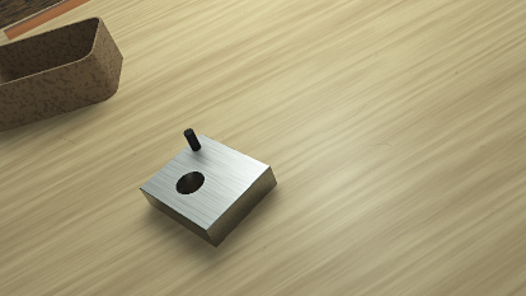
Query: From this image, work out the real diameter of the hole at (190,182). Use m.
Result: 0.022 m
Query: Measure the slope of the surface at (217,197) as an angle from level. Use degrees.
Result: 0°
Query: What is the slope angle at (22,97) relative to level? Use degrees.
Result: 90°
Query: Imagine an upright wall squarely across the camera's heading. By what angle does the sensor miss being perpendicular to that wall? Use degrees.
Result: 49°
